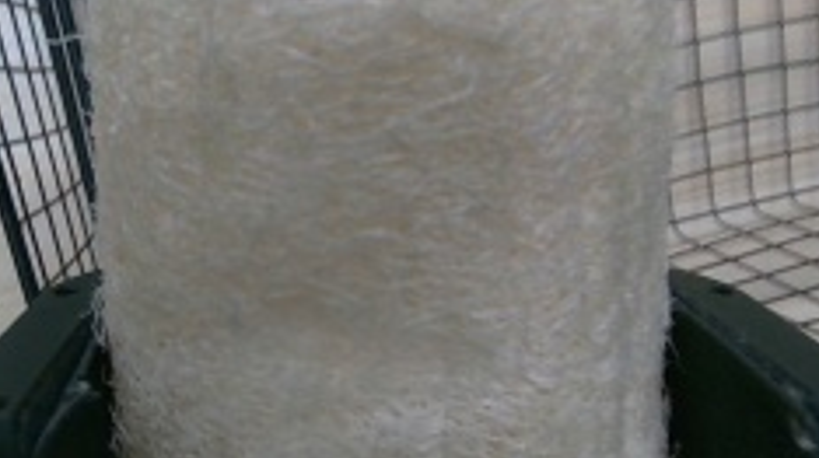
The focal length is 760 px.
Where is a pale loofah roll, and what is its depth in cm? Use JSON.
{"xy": [379, 54], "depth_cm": 6.1}
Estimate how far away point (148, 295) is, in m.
0.073
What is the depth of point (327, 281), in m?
0.067
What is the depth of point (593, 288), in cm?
6.8
